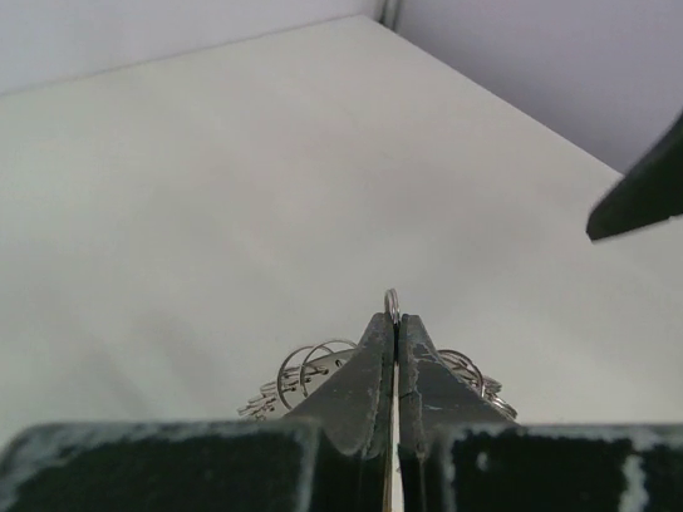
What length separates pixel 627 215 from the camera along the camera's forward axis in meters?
0.18

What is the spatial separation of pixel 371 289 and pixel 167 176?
8.32 inches

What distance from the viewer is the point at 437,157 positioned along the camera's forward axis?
1.960 feet

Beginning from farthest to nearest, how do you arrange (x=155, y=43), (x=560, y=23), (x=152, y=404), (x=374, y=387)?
(x=560, y=23), (x=155, y=43), (x=152, y=404), (x=374, y=387)

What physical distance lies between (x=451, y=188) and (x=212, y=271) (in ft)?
0.86

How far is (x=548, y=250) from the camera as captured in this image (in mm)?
520

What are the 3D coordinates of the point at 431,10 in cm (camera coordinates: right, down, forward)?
(13.6, -36.8, 80.6)

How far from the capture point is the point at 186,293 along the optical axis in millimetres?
419

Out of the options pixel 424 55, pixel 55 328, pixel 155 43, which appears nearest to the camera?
pixel 55 328

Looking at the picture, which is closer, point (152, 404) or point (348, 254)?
point (152, 404)

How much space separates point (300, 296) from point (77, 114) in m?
0.29

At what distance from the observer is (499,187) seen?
1.902 feet

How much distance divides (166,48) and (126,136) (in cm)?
15.6

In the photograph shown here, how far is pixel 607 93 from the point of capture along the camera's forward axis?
673 mm

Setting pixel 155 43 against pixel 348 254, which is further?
pixel 155 43

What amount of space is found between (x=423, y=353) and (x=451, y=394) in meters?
0.02

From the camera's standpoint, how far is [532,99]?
0.75 metres

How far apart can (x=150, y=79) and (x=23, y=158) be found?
0.553 feet

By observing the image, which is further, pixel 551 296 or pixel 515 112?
pixel 515 112

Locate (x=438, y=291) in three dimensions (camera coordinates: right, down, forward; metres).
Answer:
(0.084, 0.031, 0.459)

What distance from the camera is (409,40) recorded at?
0.86 metres

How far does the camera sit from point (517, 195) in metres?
0.58

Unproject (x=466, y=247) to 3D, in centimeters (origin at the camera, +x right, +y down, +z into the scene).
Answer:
(11.9, -0.8, 50.4)
